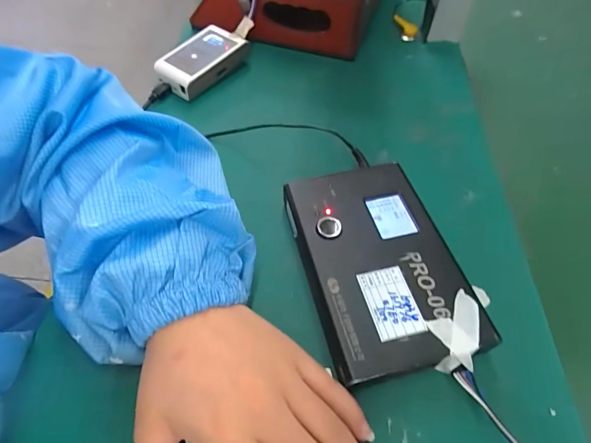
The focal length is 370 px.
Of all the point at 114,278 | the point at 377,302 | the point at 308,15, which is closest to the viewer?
the point at 114,278

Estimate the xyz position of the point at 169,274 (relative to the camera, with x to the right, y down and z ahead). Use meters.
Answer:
(-0.069, 0.029, 0.205)

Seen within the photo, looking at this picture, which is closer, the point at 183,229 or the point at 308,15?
the point at 183,229

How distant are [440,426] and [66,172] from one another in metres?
0.287

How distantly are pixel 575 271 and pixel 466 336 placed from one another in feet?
1.795

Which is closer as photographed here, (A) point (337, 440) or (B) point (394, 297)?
(A) point (337, 440)

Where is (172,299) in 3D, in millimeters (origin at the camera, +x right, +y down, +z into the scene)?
(-68, 43, 204)

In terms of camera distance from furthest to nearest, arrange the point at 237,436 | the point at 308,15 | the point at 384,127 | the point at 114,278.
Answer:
the point at 308,15 > the point at 384,127 > the point at 114,278 > the point at 237,436

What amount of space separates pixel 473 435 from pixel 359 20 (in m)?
0.396

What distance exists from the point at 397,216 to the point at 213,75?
25.2 centimetres

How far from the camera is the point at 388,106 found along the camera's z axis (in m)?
0.393

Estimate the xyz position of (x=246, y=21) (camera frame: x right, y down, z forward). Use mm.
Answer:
(-56, -228, 423)

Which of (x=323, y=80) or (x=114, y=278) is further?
(x=323, y=80)

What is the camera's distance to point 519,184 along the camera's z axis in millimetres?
665

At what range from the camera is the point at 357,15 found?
1.320 feet

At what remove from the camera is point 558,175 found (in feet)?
2.072

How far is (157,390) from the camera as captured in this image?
0.192 meters

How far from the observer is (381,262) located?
0.254 metres

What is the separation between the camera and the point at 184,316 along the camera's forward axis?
0.669ft

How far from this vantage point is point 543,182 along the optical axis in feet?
2.126

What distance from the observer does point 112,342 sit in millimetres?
214

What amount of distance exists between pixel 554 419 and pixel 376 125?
0.899ft

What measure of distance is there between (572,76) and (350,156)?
465 millimetres
